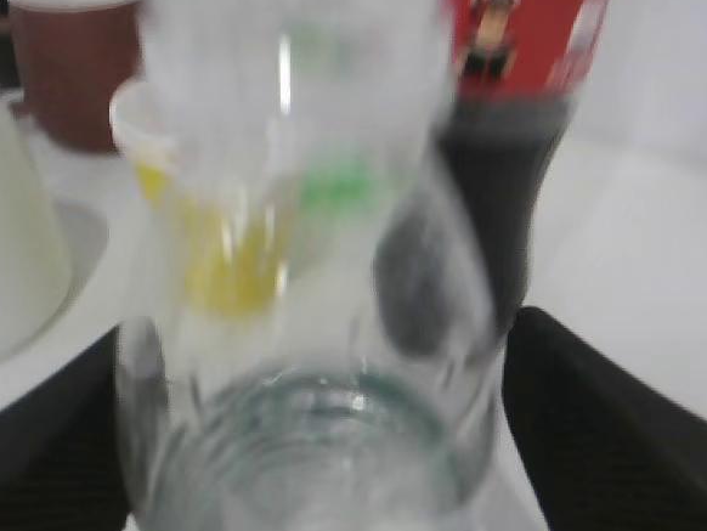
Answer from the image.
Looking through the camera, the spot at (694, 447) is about 2.9 inches away.
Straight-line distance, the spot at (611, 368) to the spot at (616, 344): 8.3 inches.
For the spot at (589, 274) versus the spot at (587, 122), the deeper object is the spot at (587, 122).
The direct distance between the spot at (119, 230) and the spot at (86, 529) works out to 11.8 inches.
